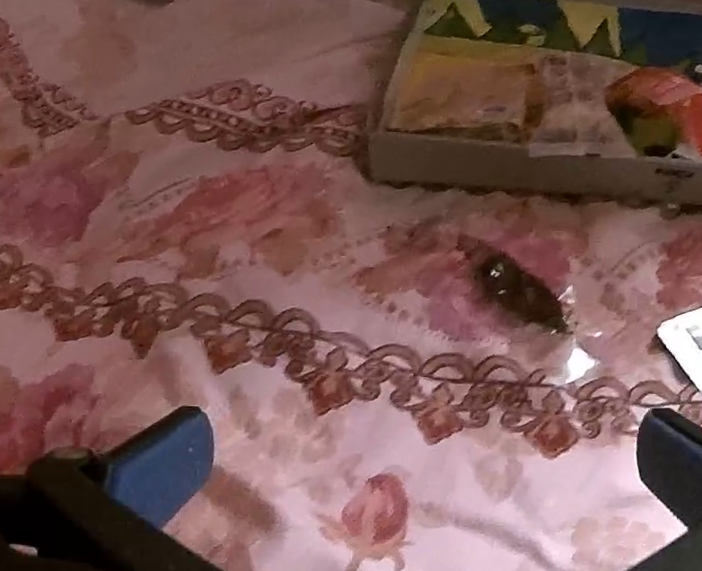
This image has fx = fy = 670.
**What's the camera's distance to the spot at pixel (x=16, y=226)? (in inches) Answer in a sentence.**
The estimated depth of the spot at pixel (x=16, y=226) from the camera is 15.3 inches.

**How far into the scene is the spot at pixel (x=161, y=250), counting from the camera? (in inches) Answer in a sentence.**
From the viewpoint of this photo, the spot at pixel (x=161, y=250) is 14.8 inches away.

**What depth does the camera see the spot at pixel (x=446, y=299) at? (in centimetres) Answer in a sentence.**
The distance from the camera to the spot at pixel (x=446, y=299) is 33.5 centimetres.

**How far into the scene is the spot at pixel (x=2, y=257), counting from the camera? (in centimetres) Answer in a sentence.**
The spot at pixel (x=2, y=257) is at a depth of 36.7 centimetres.

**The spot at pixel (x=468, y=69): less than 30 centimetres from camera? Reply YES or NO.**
NO

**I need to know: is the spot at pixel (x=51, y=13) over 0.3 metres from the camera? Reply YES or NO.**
YES

